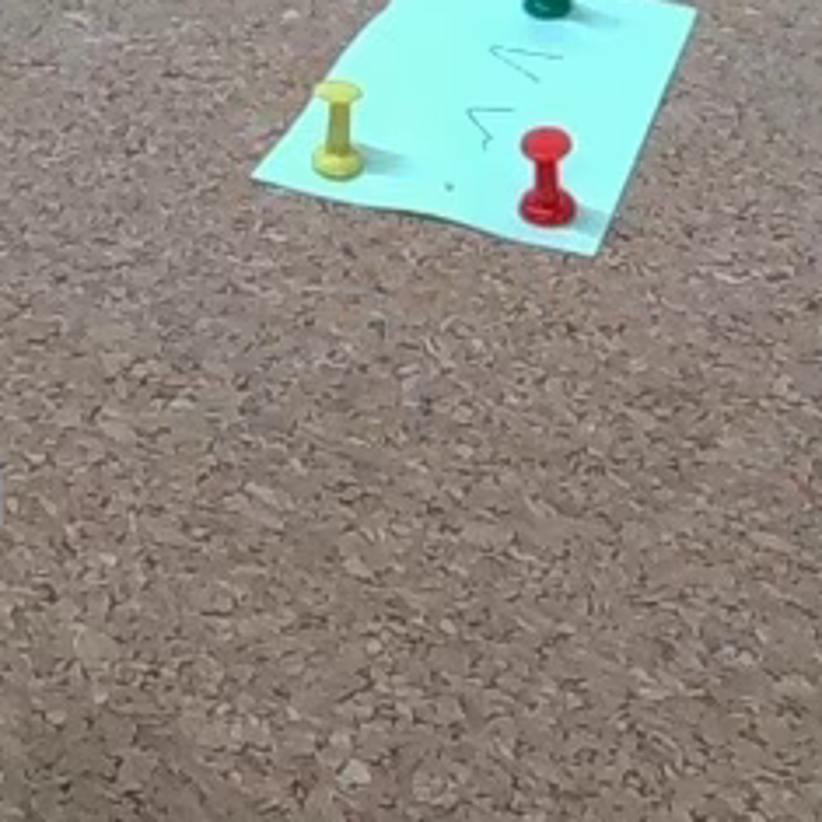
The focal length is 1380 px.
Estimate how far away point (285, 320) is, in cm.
17.3
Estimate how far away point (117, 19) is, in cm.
23.5
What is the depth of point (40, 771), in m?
0.124
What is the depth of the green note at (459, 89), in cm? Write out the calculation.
Actual size ≈ 5.1 cm
Opposite edges: (341, 58), (645, 139)
Size in the image = √((645 − 341)² + (139 − 58)²) = 315 px
Depth = focal length × actual size ÷ size in the image = 1380 × 5.1 ÷ 315 = 22.3 cm
